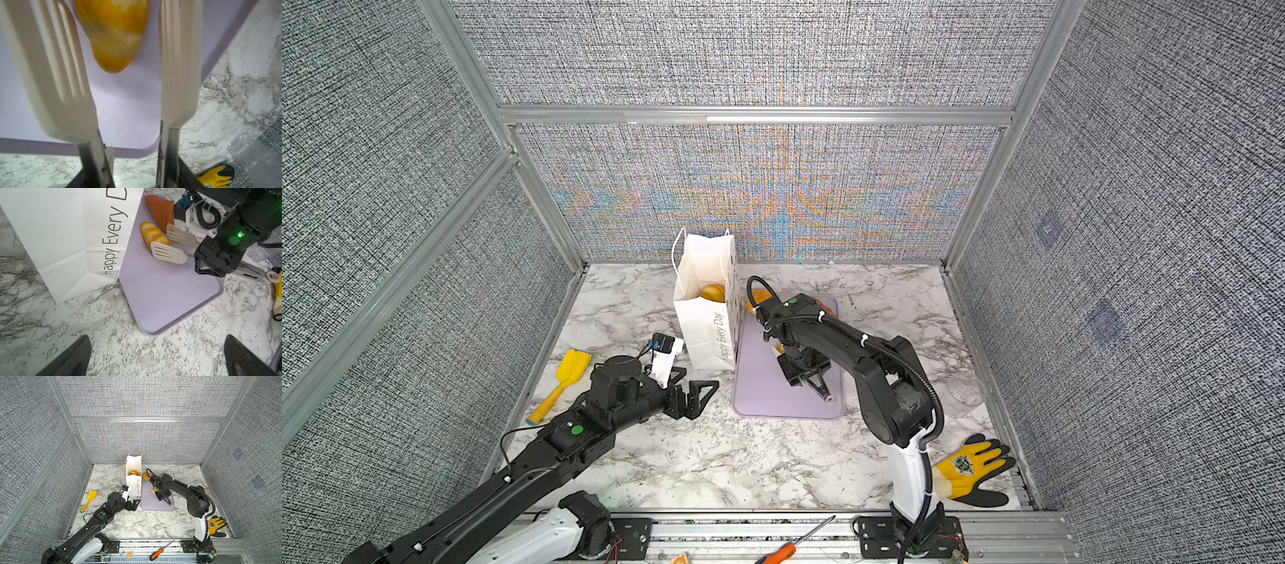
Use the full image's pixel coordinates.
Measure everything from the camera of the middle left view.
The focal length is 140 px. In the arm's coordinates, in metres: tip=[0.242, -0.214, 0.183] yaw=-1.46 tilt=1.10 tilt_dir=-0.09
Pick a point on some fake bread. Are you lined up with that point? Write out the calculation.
Fake bread: at (152, 234)
Where the gripper would land if it went straight down: (118, 356)
Gap right in the image ≈ 0.047 m
Gap up in the image ≈ 0.246 m
Image right, in the arm's axes = (cos(yaw), sin(yaw)) = (cos(-1.46), sin(-1.46)) = (0.111, -0.994)
Image up, in the arm's axes = (-sin(yaw), cos(yaw)) = (0.994, 0.111)
Move = gap right × image right + gap up × image up = 0.047 × (0.111, -0.994) + 0.246 × (0.994, 0.111) = (0.250, -0.019) m
Target = tip + move = (0.242, -0.214) + (0.250, -0.019) = (0.492, -0.233) m
Distance to move = √(0.250² + (-0.019)²) = 0.251 m
Lined up (within 0.02 m)? 0.251 ≥ 0.02, so no
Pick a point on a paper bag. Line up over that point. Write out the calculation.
Paper bag: at (50, 213)
Where the gripper would land if it went straight down: (118, 356)
Gap right in the image ≈ -0.094 m
Gap up in the image ≈ 0.088 m
Image right, in the arm's axes = (cos(yaw), sin(yaw)) = (cos(-1.46), sin(-1.46)) = (0.111, -0.994)
Image up, in the arm's axes = (-sin(yaw), cos(yaw)) = (0.994, 0.111)
Move = gap right × image right + gap up × image up = -0.094 × (0.111, -0.994) + 0.088 × (0.994, 0.111) = (0.077, 0.103) m
Target = tip + move = (0.242, -0.214) + (0.077, 0.103) = (0.319, -0.111) m
Distance to move = √(0.077² + 0.103²) = 0.129 m
Lined up already (within 0.02 m)? 0.129 ≥ 0.02, so no
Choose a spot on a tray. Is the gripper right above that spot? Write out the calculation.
Tray: at (166, 300)
Where the gripper would land if it went straight down: (118, 356)
Gap right in the image ≈ 0.092 m
Gap up in the image ≈ 0.100 m
Image right, in the arm's axes = (cos(yaw), sin(yaw)) = (cos(-1.46), sin(-1.46)) = (0.111, -0.994)
Image up, in the arm's axes = (-sin(yaw), cos(yaw)) = (0.994, 0.111)
Move = gap right × image right + gap up × image up = 0.092 × (0.111, -0.994) + 0.100 × (0.994, 0.111) = (0.110, -0.080) m
Target = tip + move = (0.242, -0.214) + (0.110, -0.080) = (0.352, -0.294) m
Distance to move = √(0.110² + (-0.080)²) = 0.136 m
Lined up (within 0.02 m)? 0.136 ≥ 0.02, so no
